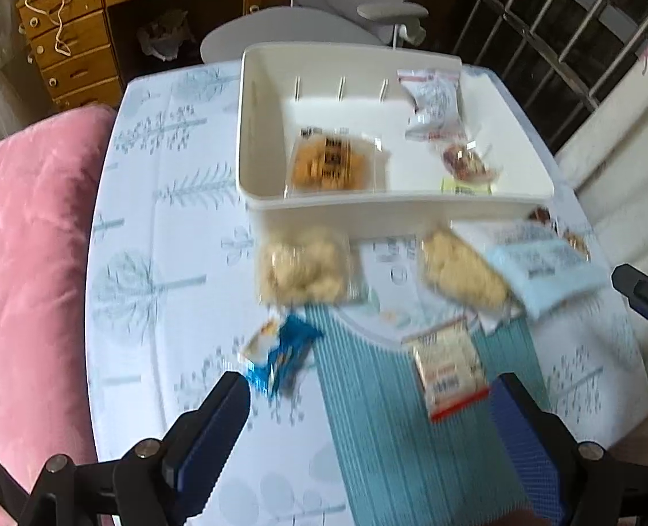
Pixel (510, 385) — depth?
It's roughly 9.6cm from the lens.

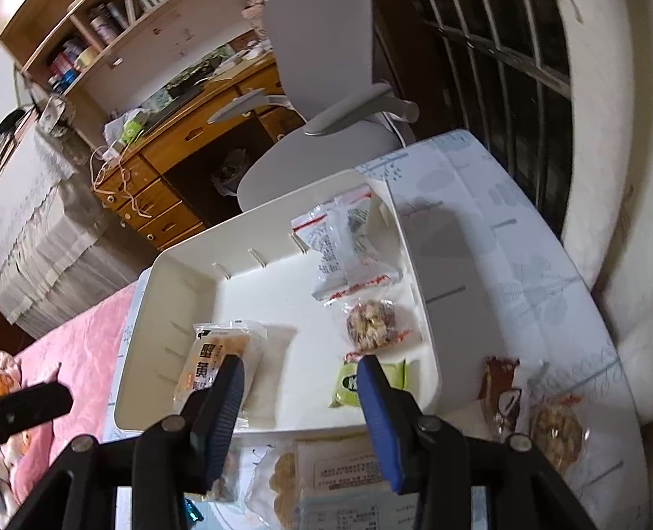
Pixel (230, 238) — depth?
It's roughly 37.9cm from the lens.

